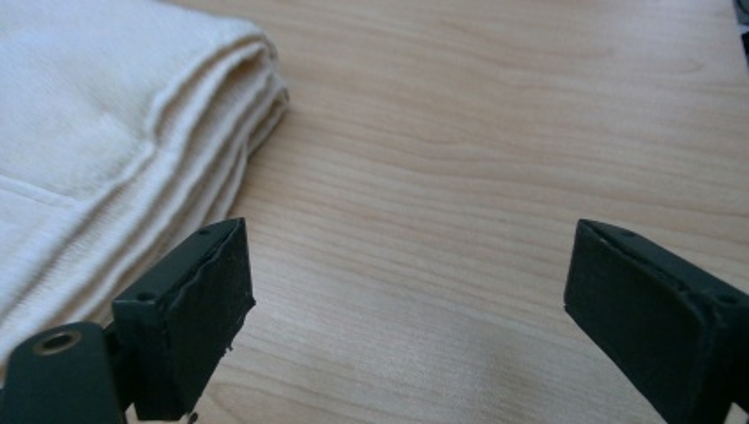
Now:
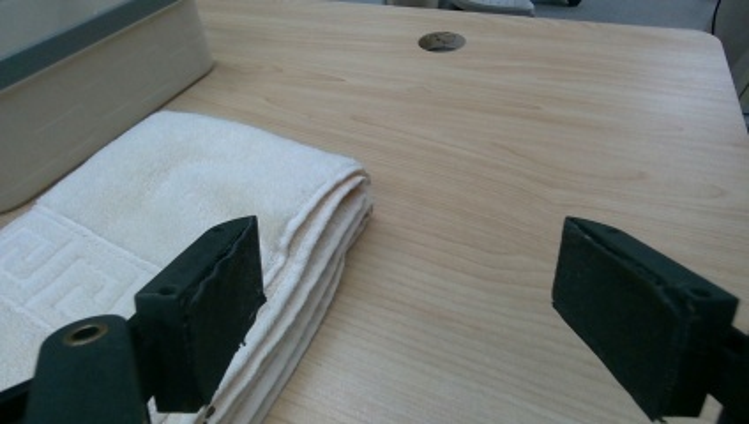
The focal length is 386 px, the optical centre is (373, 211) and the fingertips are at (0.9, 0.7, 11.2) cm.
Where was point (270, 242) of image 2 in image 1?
[131, 126]
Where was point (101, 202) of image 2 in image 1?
out of view
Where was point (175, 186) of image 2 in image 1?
[2, 59]
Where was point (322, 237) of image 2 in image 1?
[206, 119]
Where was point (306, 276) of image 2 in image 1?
[185, 169]
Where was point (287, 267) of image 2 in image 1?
[158, 158]
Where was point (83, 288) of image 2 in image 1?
out of view
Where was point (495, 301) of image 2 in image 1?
[434, 196]
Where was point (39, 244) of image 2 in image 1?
out of view
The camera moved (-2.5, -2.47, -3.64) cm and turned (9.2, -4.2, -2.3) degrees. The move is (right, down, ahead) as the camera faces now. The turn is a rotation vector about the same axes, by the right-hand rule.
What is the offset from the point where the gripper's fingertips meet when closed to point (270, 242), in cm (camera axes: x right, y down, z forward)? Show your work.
Match in image 1: (131, 126)
Lens distortion: small
Corrected for the turn = (131, 126) rotated by (-9.2, 4.2, 2.3) degrees = (176, 183)
Shift in x = 176 − 270 = -94 px
Pixels from centre = 176 − 373 = -197 px
Depth = (focal length × move right − pixels from centre × move ahead) / shift = (386 × (-2.5) − (-197) × (-3.64)) / (-94) = (-965 − 717.08) / (-94) = -1682.08 / (-94) = 17.9 cm
Right of the camera = (x − centre x) × depth / focal length = (270 − 373) × 17.9 / 386 = -4.8 cm
Down from the camera = (y − centre y) × depth / focal length = (242 − 211) × 17.9 / 386 = 1.4 cm
Offset = (right, down, depth) − fingertips = (-4.8, 1.4, 17.9) − (0.9, 0.7, 11.2) = (-5.7, 0.7, 6.7) cm
Would the fingertips close on that exact spot? no
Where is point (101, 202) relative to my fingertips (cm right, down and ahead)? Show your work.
Match in image 1: out of view, so can't triangulate
Estimated depth ≈ 19.6 cm
Right of the camera ≈ -14.0 cm
Down from the camera ≈ -0.5 cm
Offset = (right, down, depth) − fingertips = (-14.0, -0.5, 19.6) − (0.9, 0.7, 11.2) = (-14.9, -1.2, 8.4) cm
Would the fingertips close on that exact spot? no
